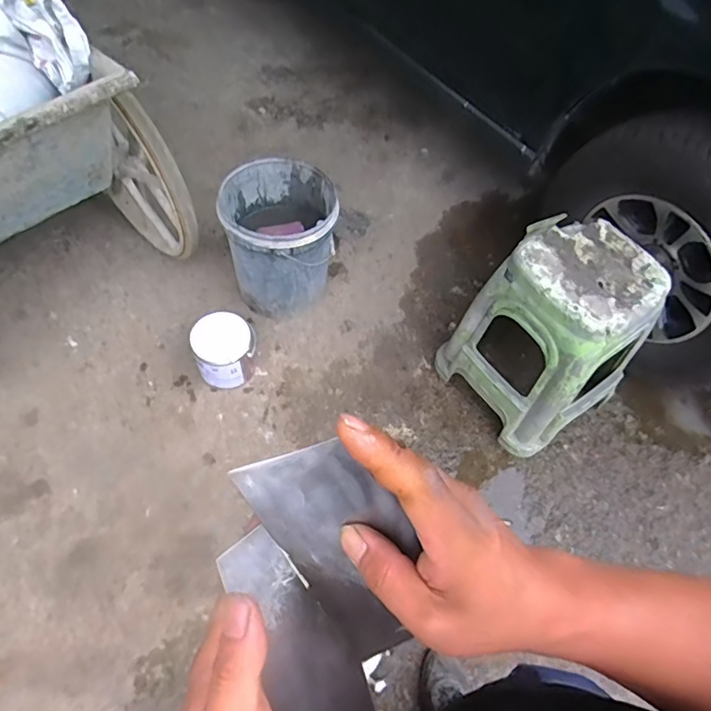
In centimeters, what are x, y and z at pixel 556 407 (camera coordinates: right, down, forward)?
(49.9, 12.8, 131.8)

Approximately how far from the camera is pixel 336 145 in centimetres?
219.8

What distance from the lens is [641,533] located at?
1.432 metres

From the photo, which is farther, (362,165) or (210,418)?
(362,165)

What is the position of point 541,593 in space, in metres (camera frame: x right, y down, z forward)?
(0.092, 0.118, 0.262)

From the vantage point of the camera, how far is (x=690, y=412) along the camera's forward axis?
1.685 metres

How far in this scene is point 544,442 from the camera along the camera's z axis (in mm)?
1460

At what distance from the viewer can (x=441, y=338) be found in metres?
1.686

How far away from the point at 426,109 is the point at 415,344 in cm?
100.5

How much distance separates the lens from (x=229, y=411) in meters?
1.505

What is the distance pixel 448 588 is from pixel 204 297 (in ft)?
5.125

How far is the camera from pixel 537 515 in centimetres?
141.4

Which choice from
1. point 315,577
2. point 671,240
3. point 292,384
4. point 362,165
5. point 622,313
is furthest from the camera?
point 362,165

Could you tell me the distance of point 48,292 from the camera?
67.49 inches

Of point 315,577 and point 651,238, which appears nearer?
point 315,577

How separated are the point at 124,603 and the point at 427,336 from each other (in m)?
1.108

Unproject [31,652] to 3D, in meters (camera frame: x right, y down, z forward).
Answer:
(-0.726, 0.664, 1.185)

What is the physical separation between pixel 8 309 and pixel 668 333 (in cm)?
195.5

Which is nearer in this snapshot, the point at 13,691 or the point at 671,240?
the point at 13,691

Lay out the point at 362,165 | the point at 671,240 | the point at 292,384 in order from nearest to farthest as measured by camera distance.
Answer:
the point at 671,240
the point at 292,384
the point at 362,165

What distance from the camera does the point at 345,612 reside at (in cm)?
29.9

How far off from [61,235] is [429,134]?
1.433 m

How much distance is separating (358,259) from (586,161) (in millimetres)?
764
